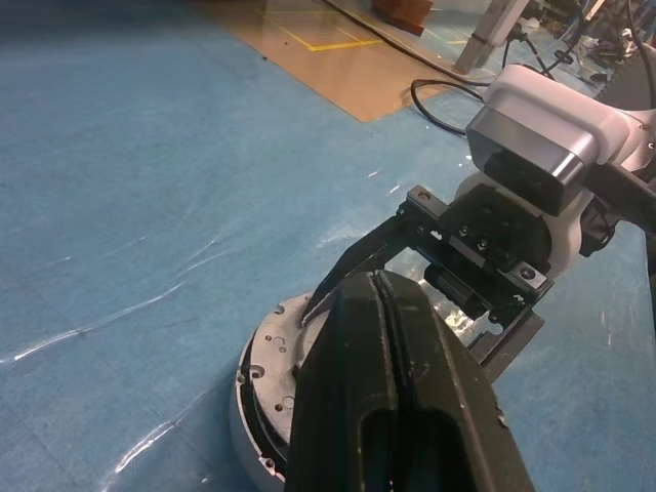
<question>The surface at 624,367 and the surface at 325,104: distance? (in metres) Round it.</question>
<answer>0.37 metres</answer>
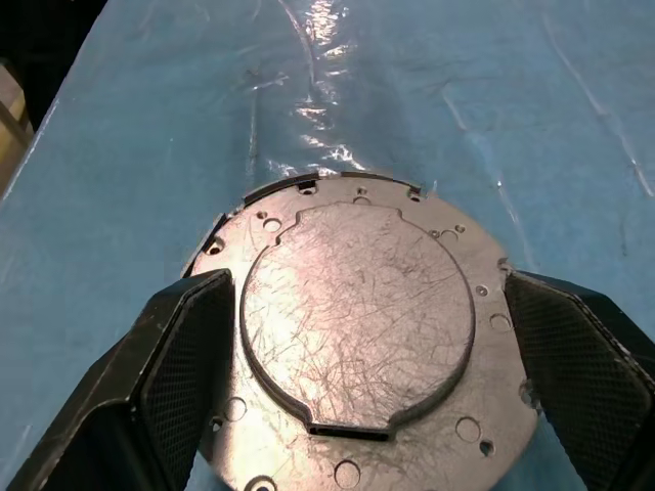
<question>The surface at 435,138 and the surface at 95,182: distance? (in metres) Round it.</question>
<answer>0.17 metres</answer>
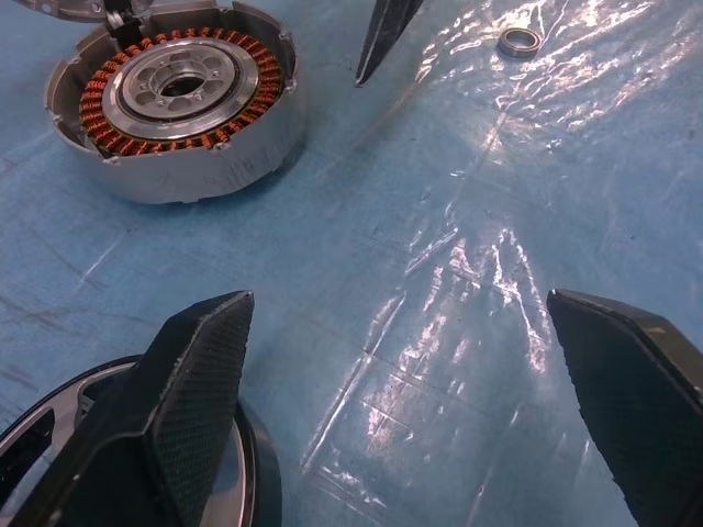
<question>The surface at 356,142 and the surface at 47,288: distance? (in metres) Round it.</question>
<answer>0.13 metres</answer>
